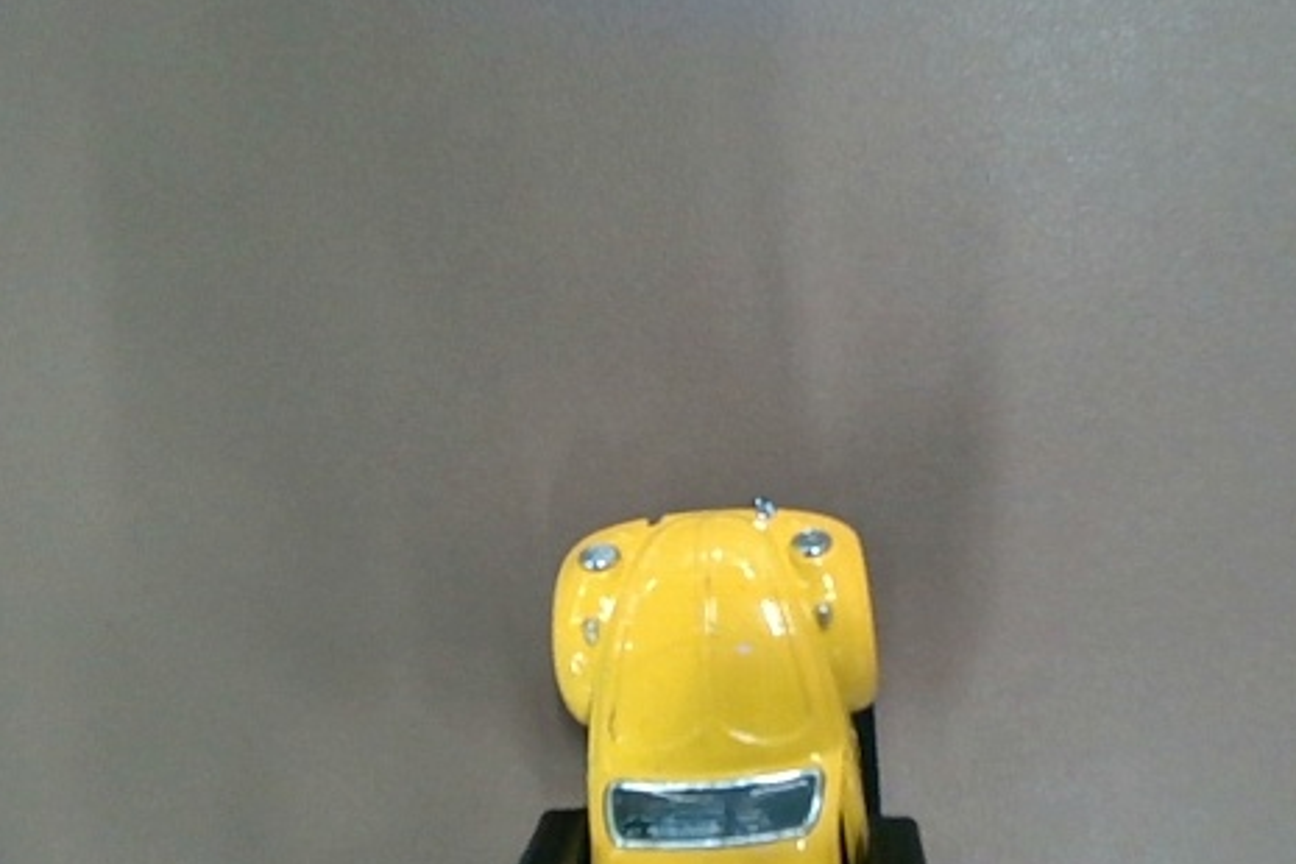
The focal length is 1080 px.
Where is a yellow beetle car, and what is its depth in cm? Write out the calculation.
Position in the image: (717, 815)
Edge pixels: (596, 846), (867, 815)
Apparent size = sqrt((867 - 596)^2 + (846 - 815)^2) = 273 px
Physical size ≈ 3.7 cm
Distance from the camera = focal length * physical size / apparent size = 1080 * 3.7 / 273 = 14.6 cm
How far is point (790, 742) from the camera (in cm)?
14.0
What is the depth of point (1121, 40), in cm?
16.7
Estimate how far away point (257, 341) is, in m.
0.173
